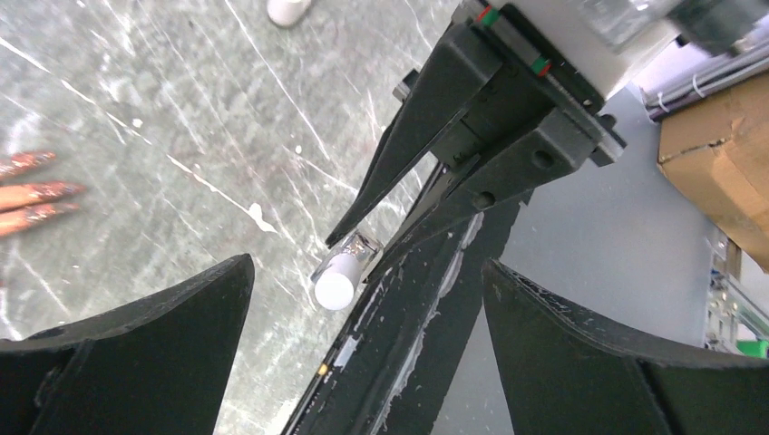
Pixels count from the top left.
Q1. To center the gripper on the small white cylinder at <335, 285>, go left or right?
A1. left

